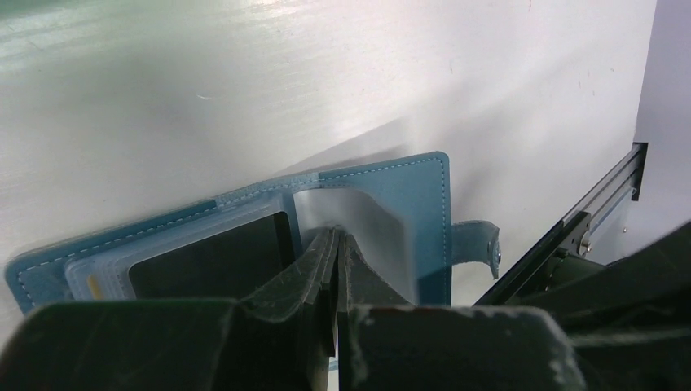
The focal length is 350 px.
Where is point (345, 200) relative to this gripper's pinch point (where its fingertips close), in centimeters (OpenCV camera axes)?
(0.3, -1.6, 0.4)

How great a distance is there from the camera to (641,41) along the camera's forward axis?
402 millimetres

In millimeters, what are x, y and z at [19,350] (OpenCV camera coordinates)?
(-29, 13, 31)

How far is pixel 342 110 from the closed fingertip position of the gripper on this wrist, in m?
0.056

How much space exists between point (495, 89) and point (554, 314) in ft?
0.508

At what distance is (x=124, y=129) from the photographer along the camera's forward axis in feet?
0.344

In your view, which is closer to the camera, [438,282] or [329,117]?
[329,117]

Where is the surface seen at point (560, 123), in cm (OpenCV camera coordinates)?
(18.4, -6.7, 30.7)

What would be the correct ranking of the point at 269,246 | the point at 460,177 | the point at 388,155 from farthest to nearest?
1. the point at 460,177
2. the point at 388,155
3. the point at 269,246

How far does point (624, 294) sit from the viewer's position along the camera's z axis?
122 mm

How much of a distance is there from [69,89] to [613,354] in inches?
7.09

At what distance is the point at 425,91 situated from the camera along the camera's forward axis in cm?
18.7

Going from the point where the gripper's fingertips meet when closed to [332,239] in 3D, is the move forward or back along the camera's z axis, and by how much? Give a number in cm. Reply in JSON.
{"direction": "back", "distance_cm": 2.0}

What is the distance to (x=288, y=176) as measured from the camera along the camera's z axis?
145mm

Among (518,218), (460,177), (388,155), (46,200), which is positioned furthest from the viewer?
(518,218)

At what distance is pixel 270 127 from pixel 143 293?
0.237 feet

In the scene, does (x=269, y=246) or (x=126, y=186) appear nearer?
(x=126, y=186)

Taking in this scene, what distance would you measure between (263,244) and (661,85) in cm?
56.6

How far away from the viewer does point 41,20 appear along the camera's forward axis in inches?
3.47

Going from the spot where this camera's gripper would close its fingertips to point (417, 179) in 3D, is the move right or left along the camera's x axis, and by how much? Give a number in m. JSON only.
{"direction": "right", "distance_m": 0.036}

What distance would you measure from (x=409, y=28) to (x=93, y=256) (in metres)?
0.159

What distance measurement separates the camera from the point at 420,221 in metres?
0.169

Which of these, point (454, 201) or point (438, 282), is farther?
point (454, 201)

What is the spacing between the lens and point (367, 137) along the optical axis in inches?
6.63

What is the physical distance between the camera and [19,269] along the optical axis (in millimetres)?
96

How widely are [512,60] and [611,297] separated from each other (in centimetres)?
17.1

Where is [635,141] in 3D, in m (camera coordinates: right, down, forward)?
(0.415, -0.085, 0.507)
